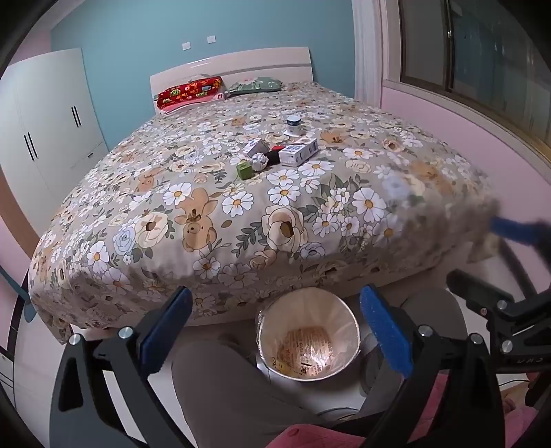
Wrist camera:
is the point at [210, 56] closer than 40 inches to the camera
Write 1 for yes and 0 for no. 0
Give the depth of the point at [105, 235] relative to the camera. approximately 14.2 inches
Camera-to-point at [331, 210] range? approximately 15.8 inches
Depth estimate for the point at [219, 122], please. approximately 38.1 inches
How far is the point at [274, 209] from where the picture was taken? approximately 15.5 inches
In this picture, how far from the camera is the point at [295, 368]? approximately 23.6 inches
